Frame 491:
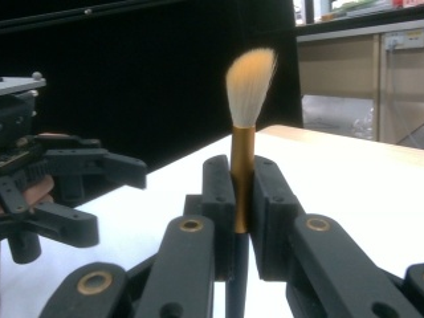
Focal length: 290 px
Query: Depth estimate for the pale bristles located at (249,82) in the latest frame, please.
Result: Looks like 0.08 m.
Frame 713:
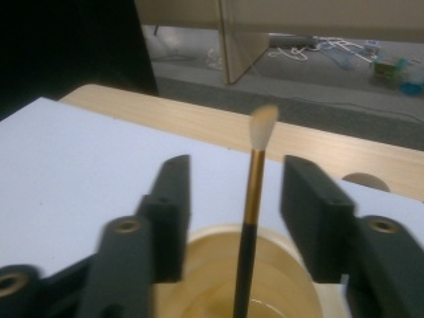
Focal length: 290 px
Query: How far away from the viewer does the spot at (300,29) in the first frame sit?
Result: About 1.22 m.
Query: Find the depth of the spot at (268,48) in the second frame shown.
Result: Close to 2.08 m.
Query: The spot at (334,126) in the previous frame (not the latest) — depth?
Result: Looks like 2.17 m.
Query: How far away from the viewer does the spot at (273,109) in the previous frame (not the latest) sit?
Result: That's 1.50 m.
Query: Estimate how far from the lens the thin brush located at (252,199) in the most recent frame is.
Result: I'd estimate 0.10 m.
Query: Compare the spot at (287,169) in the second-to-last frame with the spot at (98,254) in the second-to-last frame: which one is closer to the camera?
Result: The closer one is the spot at (98,254) in the second-to-last frame.
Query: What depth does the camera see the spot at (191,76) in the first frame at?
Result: About 1.36 m.
